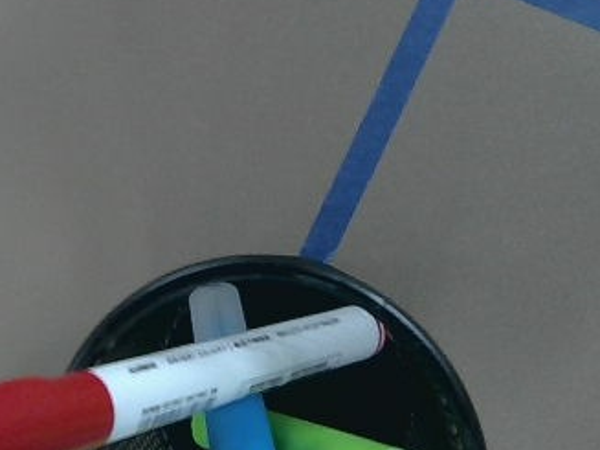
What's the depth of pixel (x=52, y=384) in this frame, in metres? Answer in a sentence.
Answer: Pixel (x=52, y=384) sits 0.132 m from the camera.
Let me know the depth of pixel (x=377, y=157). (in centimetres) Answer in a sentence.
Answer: Seen from the camera, pixel (x=377, y=157) lies at a depth of 26.8 cm.
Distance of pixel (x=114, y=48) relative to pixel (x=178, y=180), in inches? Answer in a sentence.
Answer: The Euclidean distance from pixel (x=178, y=180) to pixel (x=114, y=48) measures 1.9 in.
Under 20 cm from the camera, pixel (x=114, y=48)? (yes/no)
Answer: no
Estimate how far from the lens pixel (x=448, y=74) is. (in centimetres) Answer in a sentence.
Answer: Looking through the camera, pixel (x=448, y=74) is about 26.8 cm away.
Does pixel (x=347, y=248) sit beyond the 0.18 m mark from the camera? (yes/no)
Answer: yes
